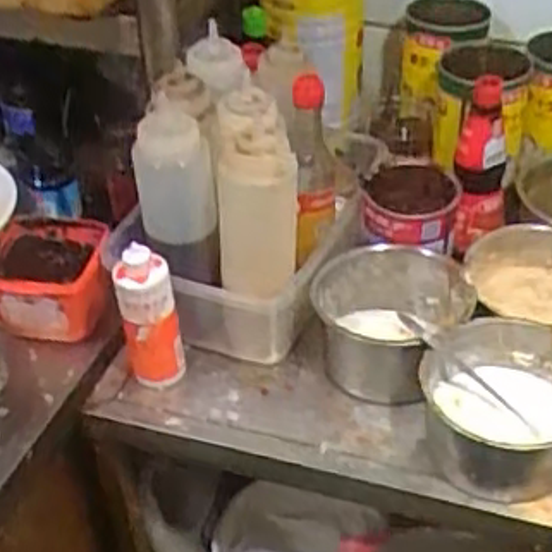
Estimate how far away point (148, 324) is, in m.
0.900
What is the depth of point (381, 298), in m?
0.930
